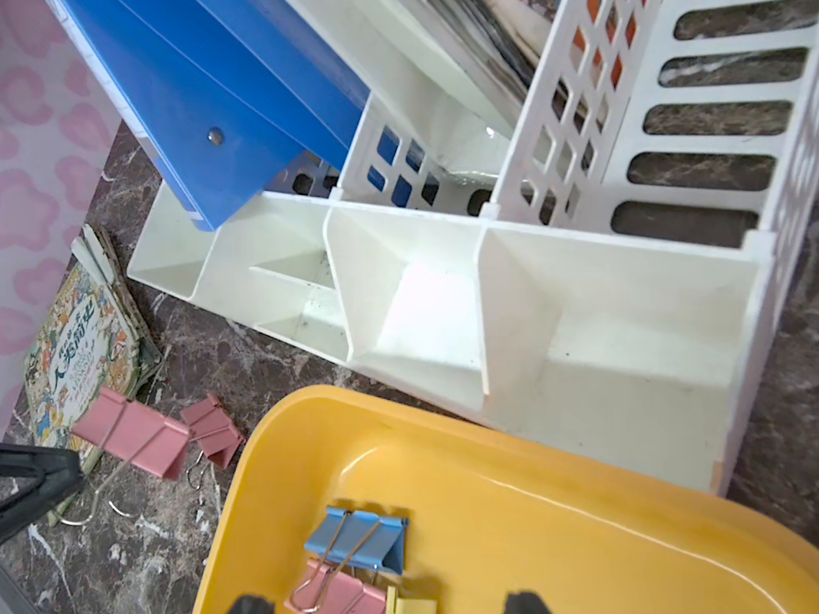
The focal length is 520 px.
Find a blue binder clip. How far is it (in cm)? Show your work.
Pixel: (361, 539)
Edges: (352, 566), (362, 511)
Apparent span = √((362 − 352)² + (566 − 511)²) = 56 px
Physical span ≈ 2.7 cm
Depth = focal length × physical span / apparent span = 520 × 2.7 / 56 = 25.1 cm
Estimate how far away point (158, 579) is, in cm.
36.9
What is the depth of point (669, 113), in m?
0.245
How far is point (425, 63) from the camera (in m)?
0.221
